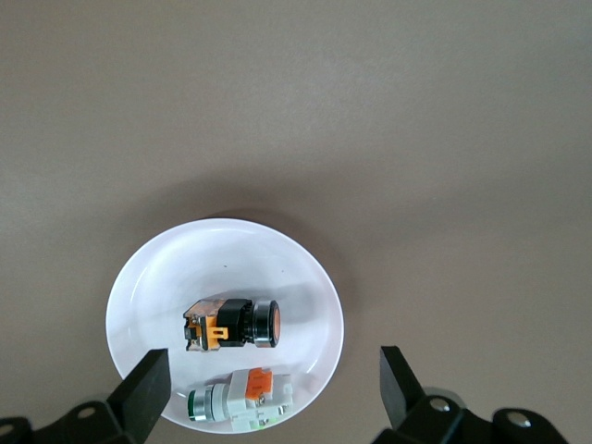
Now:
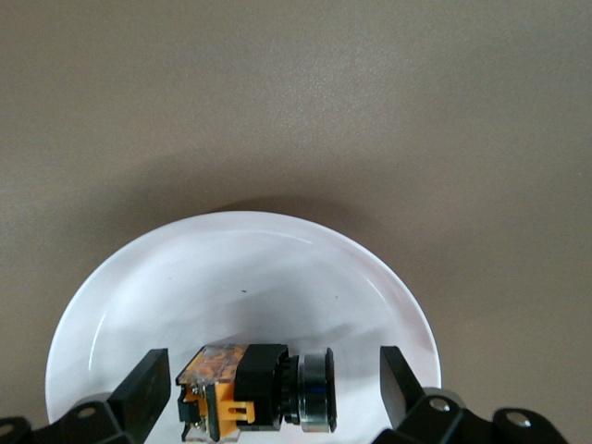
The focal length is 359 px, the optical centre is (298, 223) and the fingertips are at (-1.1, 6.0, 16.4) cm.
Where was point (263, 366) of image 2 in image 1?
[234, 309]
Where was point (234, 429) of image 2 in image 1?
[216, 343]
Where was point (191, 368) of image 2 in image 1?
[192, 310]
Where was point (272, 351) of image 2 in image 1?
[240, 302]
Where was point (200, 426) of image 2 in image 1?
[196, 342]
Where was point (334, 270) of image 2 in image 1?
[280, 254]
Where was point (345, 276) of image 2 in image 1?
[287, 257]
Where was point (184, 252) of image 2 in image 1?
[188, 241]
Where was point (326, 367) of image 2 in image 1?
[270, 310]
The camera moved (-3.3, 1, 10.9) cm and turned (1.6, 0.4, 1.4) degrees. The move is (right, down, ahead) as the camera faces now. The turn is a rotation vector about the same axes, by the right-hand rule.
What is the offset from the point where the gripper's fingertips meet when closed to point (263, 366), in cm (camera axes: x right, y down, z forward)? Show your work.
Same point in image 1: (234, 309)
Lens distortion: small
Corrected for the turn = (234, 309) rotated by (-1.6, -0.4, -1.4) degrees = (233, 321)
Disparity in y = 321 - 366 = -45 px
Pixels from centre = 321 - 223 = 98 px
Depth = (focal length * move down - pixels from centre * move ahead) / disparity = (359 * 1 - 98 * 10.9) / (-45) = (359 - 1068.2) / (-45) = -709.2 / (-45) = 15.8 cm
Right of the camera = (x - centre x) * depth / focal length = (263 - 298) * 15.8 / 359 = -1.5 cm
Down from the camera = (y - centre y) * depth / focal length = (366 - 223) * 15.8 / 359 = 6.3 cm
From the fingertips = (right, down, depth) - fingertips = (-1.5, 6.3, 15.8) - (-1.1, 6.0, 16.4) = (-0.4, 0.3, -0.6) cm
Would the fingertips close on that exact spot? yes
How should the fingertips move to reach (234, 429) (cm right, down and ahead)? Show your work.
Same point in image 1: (216, 343)
Lens distortion: small
Corrected for the turn = (216, 343) rotated by (-1.6, -0.4, -1.4) degrees = (216, 356)
Disparity in y = 356 - 429 = -73 px
Pixels from centre = 356 - 223 = 133 px
Depth = (focal length * move down - pixels from centre * move ahead) / disparity = (359 * 1 - 133 * 10.9) / (-73) = (359 - 1449.7) / (-73) = -1090.7 / (-73) = 14.9 cm
Right of the camera ≈ -2.7 cm
Down from the camera ≈ 8.7 cm
From the fingertips = (right, down, depth) - fingertips = (-2.7, 8.7, 14.9) - (-1.1, 6.0, 16.4) = (-1.6, 2.7, -1.5) cm
Would the fingertips close on that exact spot? no
